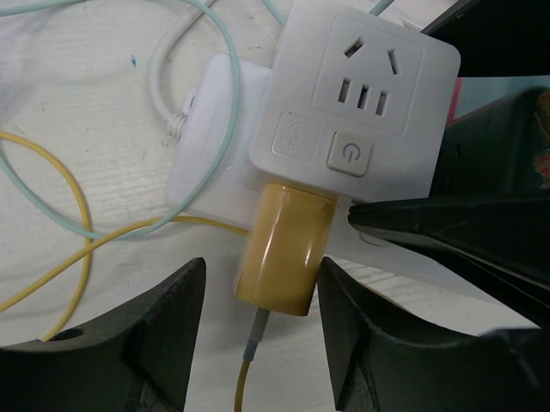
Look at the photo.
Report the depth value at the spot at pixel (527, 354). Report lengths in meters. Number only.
0.03
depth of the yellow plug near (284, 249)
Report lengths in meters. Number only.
0.12
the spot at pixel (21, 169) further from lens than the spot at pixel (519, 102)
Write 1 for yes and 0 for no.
1
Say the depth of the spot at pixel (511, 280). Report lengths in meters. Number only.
0.09
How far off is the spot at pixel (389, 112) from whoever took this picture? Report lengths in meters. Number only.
0.11
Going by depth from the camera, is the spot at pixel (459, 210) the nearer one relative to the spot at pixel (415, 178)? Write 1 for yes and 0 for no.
1
